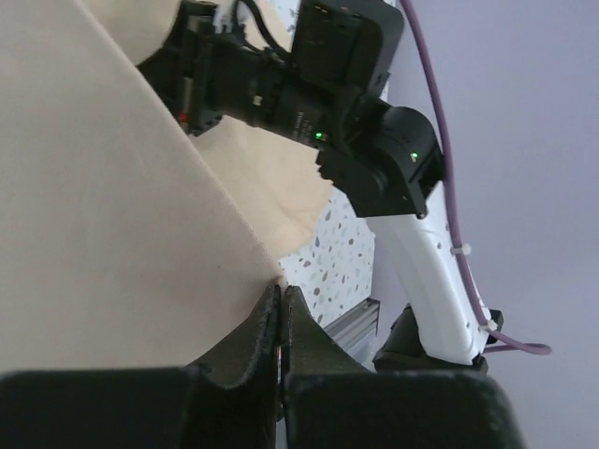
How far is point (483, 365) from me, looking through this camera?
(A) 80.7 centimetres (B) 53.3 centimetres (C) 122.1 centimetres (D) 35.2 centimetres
(D) 35.2 centimetres
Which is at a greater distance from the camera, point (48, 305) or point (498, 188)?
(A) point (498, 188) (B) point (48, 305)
(A) point (498, 188)
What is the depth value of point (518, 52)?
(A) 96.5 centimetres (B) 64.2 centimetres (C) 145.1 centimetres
(B) 64.2 centimetres
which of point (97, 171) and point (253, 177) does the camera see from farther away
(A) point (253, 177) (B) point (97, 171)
(A) point (253, 177)
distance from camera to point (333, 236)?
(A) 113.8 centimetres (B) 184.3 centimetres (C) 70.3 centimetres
(C) 70.3 centimetres
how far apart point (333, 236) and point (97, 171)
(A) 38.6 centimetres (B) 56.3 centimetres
(B) 56.3 centimetres
